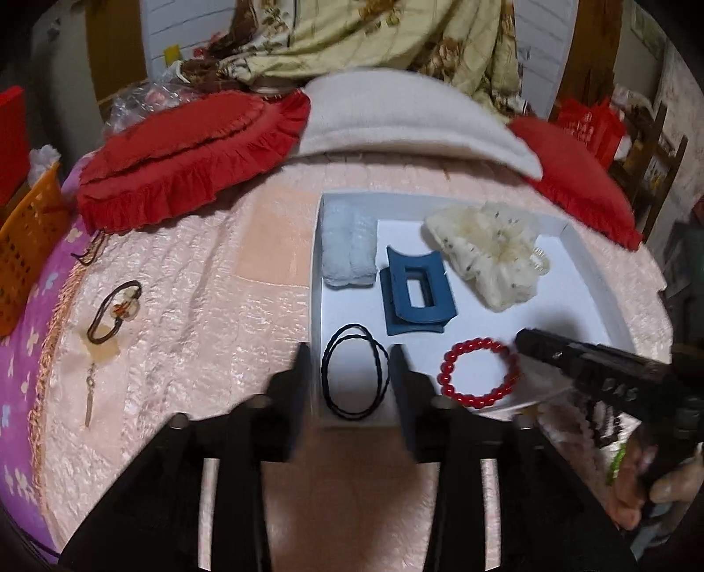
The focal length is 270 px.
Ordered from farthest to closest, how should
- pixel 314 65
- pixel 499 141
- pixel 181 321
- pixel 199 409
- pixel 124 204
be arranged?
pixel 314 65 → pixel 499 141 → pixel 124 204 → pixel 181 321 → pixel 199 409

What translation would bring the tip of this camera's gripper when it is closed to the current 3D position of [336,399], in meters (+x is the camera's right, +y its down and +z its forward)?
(-0.007, 0.039, 0.039)

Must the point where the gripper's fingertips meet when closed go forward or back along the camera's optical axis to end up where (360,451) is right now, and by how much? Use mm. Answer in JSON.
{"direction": "forward", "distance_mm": 20}

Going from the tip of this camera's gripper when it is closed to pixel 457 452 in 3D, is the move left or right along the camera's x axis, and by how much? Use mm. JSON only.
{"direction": "right", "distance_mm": 27}

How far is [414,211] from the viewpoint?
0.885 feet

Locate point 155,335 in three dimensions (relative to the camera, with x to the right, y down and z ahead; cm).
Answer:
(-16.2, 4.0, 18.4)

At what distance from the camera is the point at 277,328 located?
19.8cm

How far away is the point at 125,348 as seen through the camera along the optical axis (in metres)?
0.17

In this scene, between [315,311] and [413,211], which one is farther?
[413,211]

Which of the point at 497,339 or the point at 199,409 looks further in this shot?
the point at 497,339

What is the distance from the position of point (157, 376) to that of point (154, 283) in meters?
0.10

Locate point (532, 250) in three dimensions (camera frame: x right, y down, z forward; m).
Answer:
(0.180, -0.037, 0.219)

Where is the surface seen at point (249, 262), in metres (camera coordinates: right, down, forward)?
(-0.087, -0.023, 0.228)

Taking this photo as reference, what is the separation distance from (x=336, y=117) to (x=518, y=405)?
0.37 metres

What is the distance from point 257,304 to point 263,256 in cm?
4.9

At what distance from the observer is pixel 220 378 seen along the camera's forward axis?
17.1 cm

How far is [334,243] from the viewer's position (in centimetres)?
20.4

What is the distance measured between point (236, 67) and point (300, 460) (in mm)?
869

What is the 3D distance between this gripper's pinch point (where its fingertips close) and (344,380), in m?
0.06

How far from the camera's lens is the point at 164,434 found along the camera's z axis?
2.29 inches

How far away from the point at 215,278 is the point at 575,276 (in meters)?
0.41

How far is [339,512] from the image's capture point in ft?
0.41

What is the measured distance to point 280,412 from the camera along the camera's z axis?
2.95 inches

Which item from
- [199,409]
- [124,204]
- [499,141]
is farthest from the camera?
[499,141]

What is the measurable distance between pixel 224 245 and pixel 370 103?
265 mm

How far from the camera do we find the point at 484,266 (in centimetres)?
21.0

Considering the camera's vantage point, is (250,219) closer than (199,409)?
No
